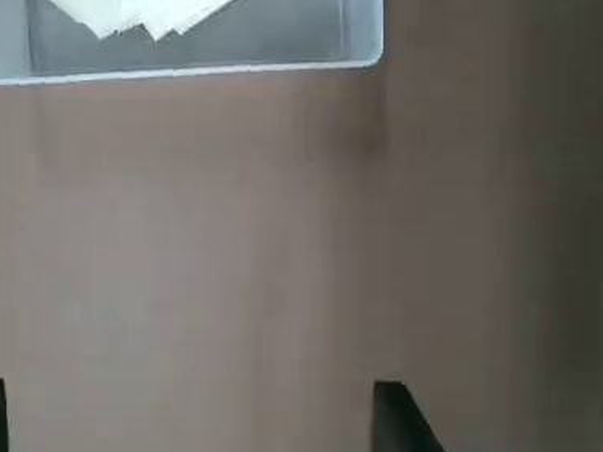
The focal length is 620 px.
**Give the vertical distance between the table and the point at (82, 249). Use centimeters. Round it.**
~0 cm

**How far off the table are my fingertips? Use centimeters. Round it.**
~44 cm

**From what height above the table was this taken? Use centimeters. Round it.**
~59 cm

